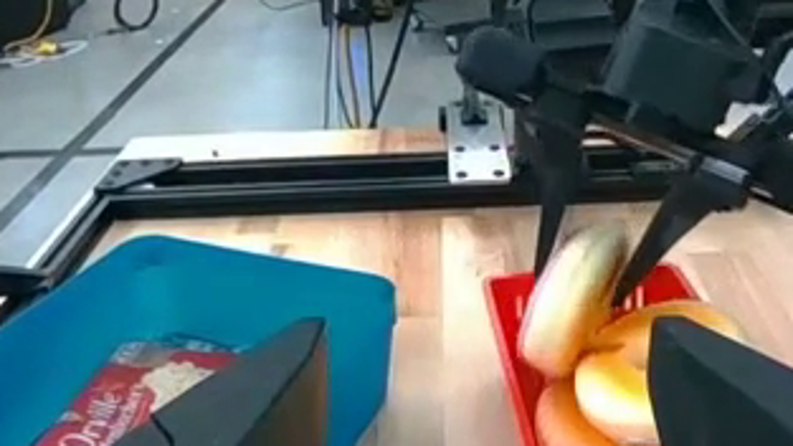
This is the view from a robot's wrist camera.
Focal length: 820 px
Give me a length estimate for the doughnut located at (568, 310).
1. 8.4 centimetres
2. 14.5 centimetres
1
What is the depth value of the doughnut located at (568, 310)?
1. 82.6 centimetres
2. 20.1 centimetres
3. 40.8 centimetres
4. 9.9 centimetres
3
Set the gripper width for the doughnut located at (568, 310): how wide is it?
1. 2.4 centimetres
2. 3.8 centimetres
2
